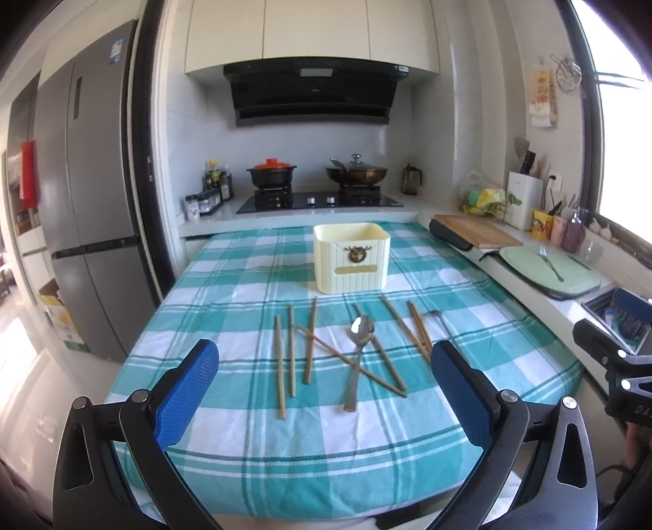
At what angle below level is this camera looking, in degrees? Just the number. 26
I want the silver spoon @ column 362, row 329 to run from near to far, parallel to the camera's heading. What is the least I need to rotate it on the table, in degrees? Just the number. 7
